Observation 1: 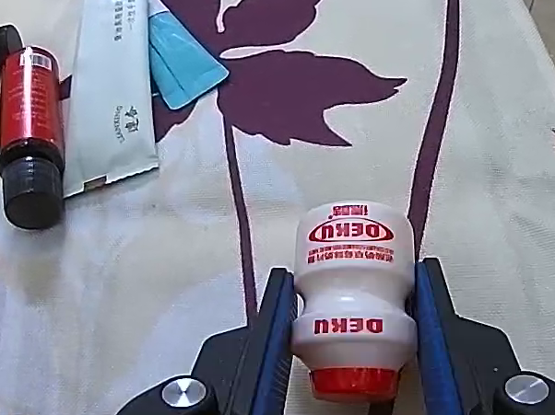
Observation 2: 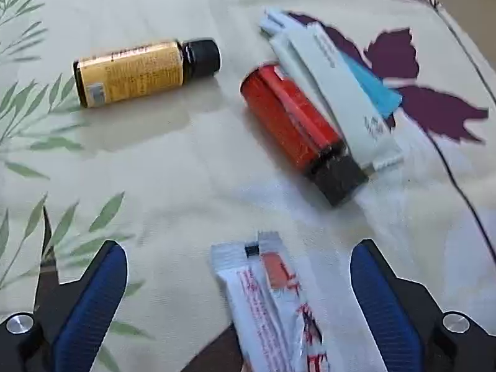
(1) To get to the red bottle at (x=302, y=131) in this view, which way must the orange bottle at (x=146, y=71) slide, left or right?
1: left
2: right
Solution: 2
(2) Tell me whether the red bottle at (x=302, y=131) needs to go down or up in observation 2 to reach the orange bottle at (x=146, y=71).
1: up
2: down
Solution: 1
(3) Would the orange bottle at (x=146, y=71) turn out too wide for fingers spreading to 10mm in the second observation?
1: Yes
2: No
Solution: 1
